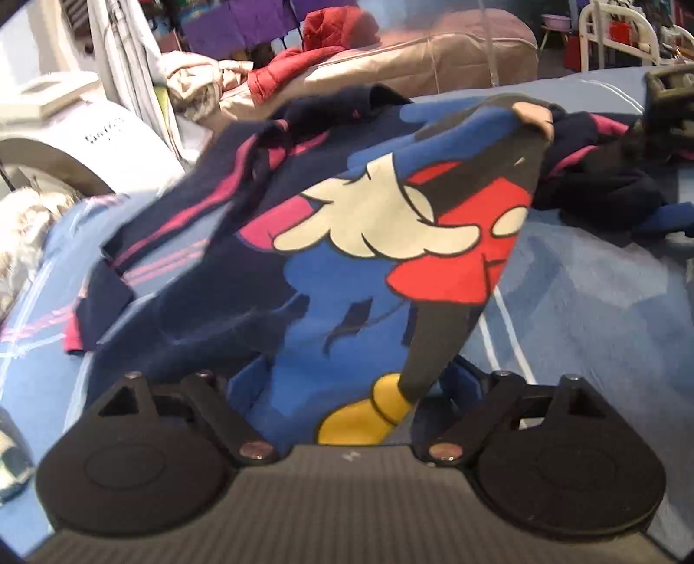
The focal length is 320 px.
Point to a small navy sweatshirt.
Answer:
[347, 243]

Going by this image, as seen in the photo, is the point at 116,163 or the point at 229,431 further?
the point at 116,163

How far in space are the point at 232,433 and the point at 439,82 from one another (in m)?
1.137

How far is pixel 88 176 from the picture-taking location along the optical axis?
563 mm

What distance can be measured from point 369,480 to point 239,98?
1157 millimetres

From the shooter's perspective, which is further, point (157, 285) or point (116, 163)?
point (116, 163)

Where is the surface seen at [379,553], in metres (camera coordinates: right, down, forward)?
(0.004, 0.041, 0.035)

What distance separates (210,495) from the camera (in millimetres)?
44

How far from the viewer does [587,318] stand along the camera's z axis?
0.127 meters

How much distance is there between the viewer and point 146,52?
0.705m

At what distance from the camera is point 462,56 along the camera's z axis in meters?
0.833

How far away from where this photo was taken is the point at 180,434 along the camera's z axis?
0.192 ft

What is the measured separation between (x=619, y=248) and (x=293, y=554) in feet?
0.705

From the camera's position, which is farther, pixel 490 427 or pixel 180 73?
pixel 180 73

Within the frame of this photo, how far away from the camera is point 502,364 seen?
12.9cm

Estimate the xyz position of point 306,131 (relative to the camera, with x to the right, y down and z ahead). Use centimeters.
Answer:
(-4.7, -16.0, 31.9)

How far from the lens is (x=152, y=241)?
0.994 ft

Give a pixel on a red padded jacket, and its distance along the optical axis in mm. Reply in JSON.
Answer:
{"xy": [312, 55], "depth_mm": 894}

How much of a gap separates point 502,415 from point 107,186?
865mm
